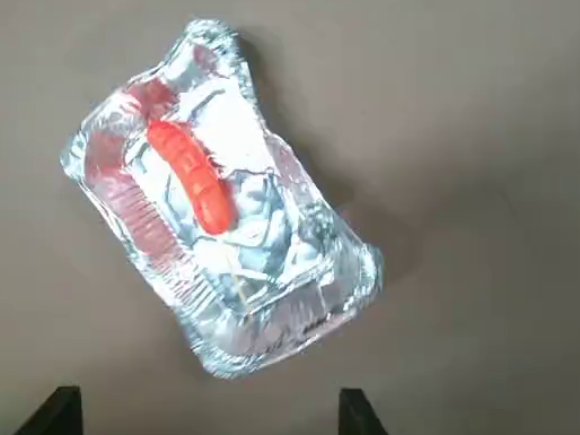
Would a 20 cm slot accommodate the crinkled aluminum foil pan at [269, 315] widthwise? Write 1 for yes and 0 for no.
1
Actual length of the crinkled aluminum foil pan at [269, 315], please. Roughly is fine.
Approx. 23 cm
